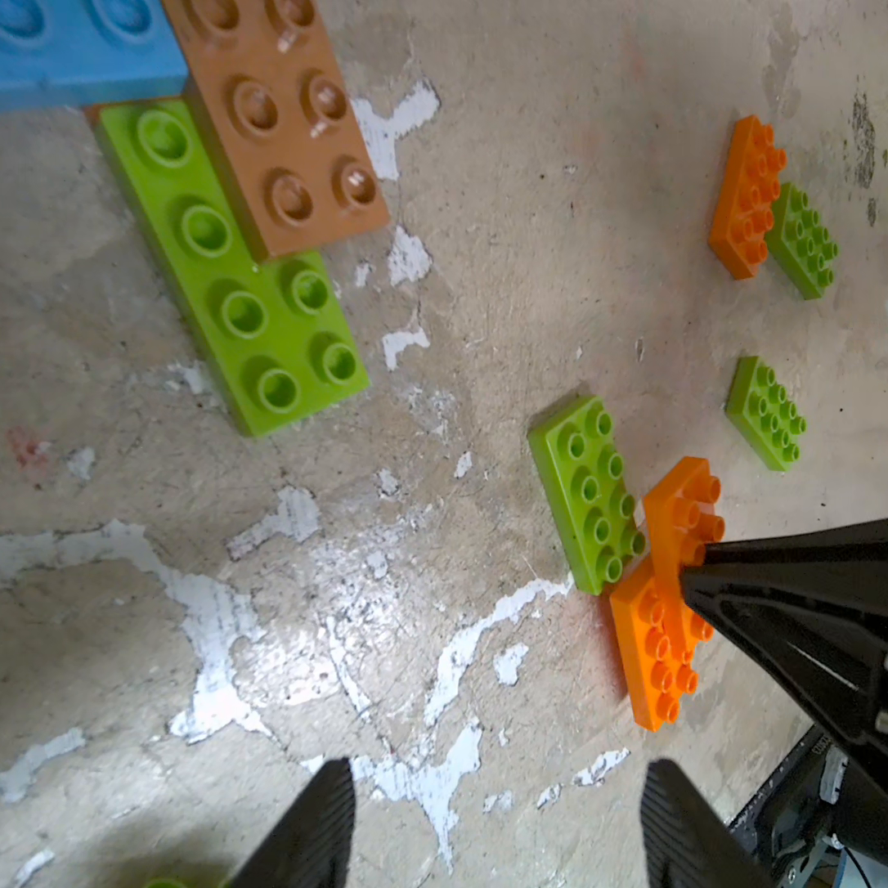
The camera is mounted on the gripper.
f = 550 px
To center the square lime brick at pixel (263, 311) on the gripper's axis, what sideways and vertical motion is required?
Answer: left: 0.052 m, up: 0.065 m
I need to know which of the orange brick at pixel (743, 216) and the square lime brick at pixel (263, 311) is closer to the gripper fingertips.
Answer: the square lime brick
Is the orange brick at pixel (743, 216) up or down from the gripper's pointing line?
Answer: up
